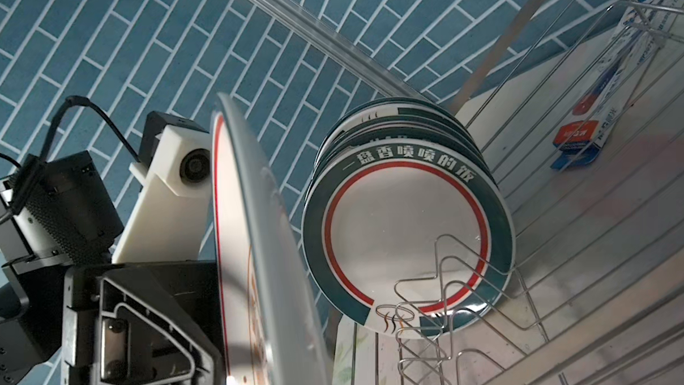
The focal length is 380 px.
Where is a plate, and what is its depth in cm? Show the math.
Pixel: (402, 203)
Edges: (408, 138), (408, 335)
Apparent span = 335 - 138 = 197 px
Actual span ≈ 18.2 cm
Distance from the camera = focal length * actual span / apparent span = 380 * 18.2 / 197 = 35.1 cm
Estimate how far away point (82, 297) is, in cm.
18.5
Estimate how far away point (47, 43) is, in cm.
66.6
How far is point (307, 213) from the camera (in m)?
0.378
